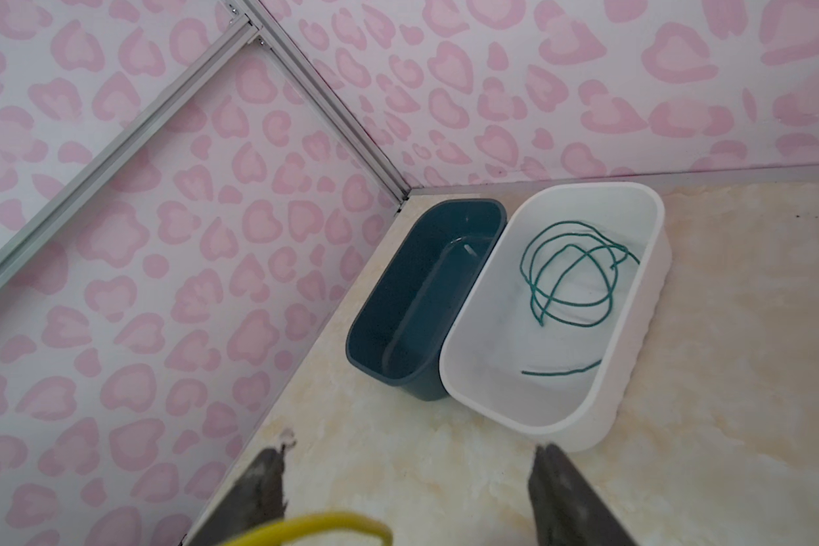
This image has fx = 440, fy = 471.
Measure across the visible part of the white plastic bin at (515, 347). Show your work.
Physical span ≈ 16.6 cm
Edge pixels: (481, 273), (646, 333)
Span in the image = √((646 − 481)² + (333 − 273)²) = 176 px
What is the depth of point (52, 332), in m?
0.603
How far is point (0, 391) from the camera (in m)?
0.573
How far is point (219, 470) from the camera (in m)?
0.734
